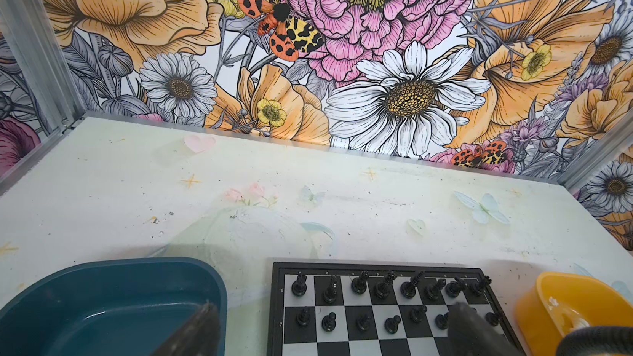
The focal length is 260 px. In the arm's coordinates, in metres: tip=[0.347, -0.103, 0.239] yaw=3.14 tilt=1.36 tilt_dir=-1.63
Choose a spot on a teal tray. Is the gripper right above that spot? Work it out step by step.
Teal tray: at (79, 329)
Going straight down, the gripper lands: below the image
Error right in the image: about -0.195 m
Error up in the image: about 0.064 m
Image right, in the arm's axes = (cos(yaw), sin(yaw)) = (cos(3.14), sin(3.14)) = (-1.000, 0.002)
Image up, in the arm's axes = (-sin(yaw), cos(yaw)) = (-0.002, -1.000)
Move = error right * image right + error up * image up = -0.195 * (-1.000, 0.002) + 0.064 * (-0.002, -1.000) = (0.195, -0.064) m
New position = tip + move = (0.347, -0.103) + (0.195, -0.064) = (0.542, -0.167) m
Distance to move = sqrt(0.195^2 + (-0.064)^2) = 0.205 m
Lined up (within 0.02 m)? 0.205 >= 0.02, so no
